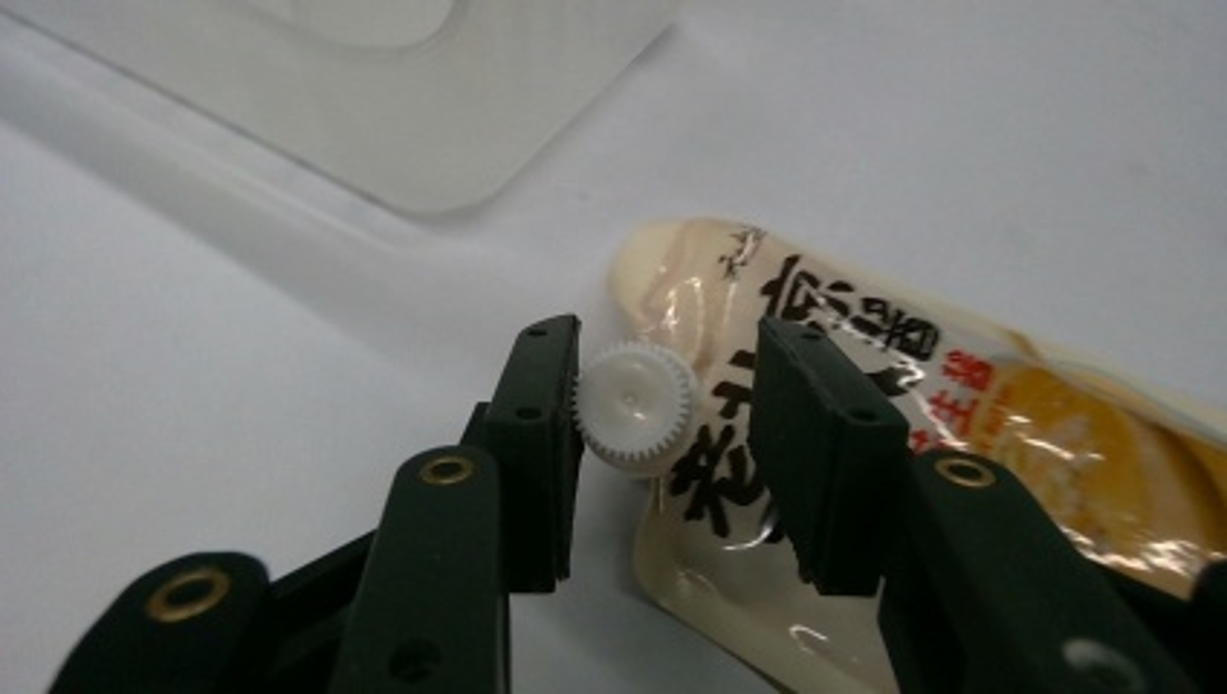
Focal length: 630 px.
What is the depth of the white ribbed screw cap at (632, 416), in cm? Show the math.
Actual span ≈ 2.0 cm
Edge pixels: (623, 470), (646, 342)
Span in pixels = sqrt((646 - 623)^2 + (470 - 342)^2) = 130 px
Distance from the camera = focal length * actual span / span in pixels = 630 * 2.0 / 130 = 9.7 cm
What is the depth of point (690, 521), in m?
0.096
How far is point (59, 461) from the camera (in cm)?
12.5
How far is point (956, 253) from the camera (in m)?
0.162
